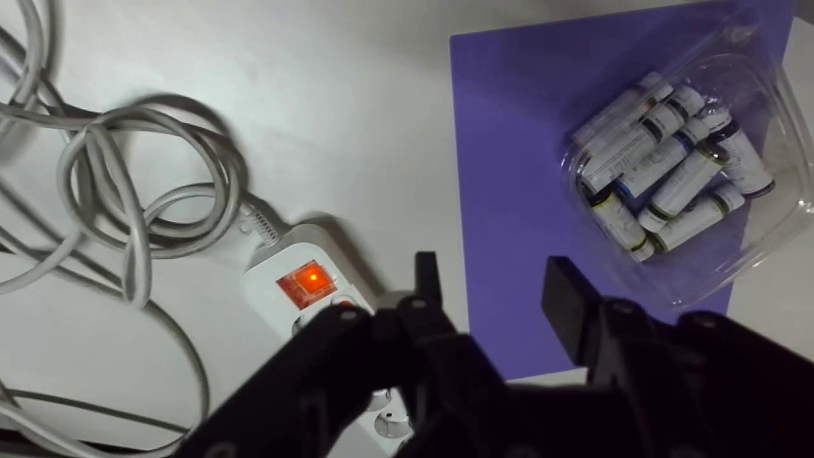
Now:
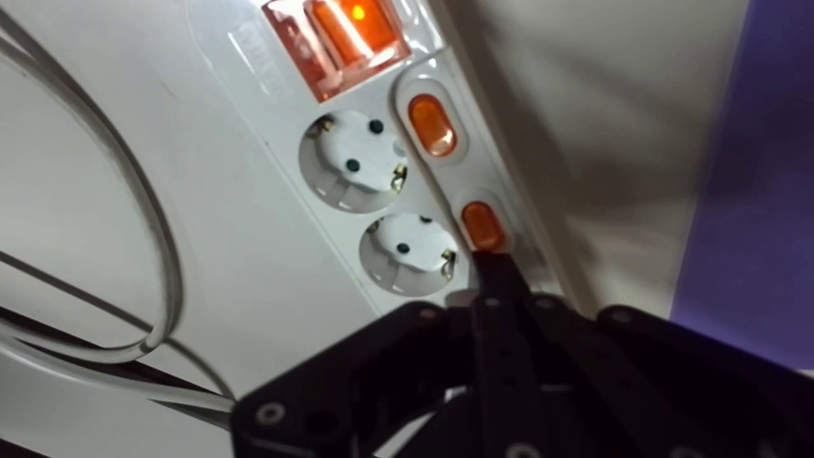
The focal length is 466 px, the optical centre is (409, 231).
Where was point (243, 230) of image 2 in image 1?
[249, 362]
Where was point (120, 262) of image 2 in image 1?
[170, 394]
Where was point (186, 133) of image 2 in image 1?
[218, 319]
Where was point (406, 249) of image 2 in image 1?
hidden
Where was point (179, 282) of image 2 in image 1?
[208, 398]
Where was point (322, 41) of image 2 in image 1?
[300, 288]
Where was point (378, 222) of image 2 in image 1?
hidden
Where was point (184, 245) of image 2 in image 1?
[212, 376]
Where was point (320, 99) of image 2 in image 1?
[301, 309]
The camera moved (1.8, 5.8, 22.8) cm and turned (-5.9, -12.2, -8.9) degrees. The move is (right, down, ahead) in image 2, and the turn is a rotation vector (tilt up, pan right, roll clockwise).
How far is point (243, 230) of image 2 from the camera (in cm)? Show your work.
Same point in image 1: (249, 362)
Lens distortion: small
Without the rotation = (249, 362) rotated by (5.9, 12.2, 8.9) degrees = (342, 289)
Parallax in x = 342 − 243 = 99 px
Pixels from centre = 342 − 409 = -67 px
Depth = (focal length × move right − pixels from centre × move ahead) / parallax = (466 × 1.8 − (-67) × 22.8) / 99 = (838.8 − (-1527.6)) / 99 = 2366.4 / 99 = 23.9 cm
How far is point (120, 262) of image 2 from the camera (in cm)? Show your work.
Same point in image 1: (170, 394)
Lens distortion: small
Without the rotation = (170, 394) rotated by (5.9, 12.2, 8.9) degrees = (273, 304)
Parallax in x = 273 − 120 = 153 px
Pixels from centre = 273 − 409 = -136 px
Depth = (focal length × move right − pixels from centre × move ahead) / parallax = (466 × 1.8 − (-136) × 22.8) / 153 = (838.8 − (-3100.8)) / 153 = 3939.6 / 153 = 25.7 cm
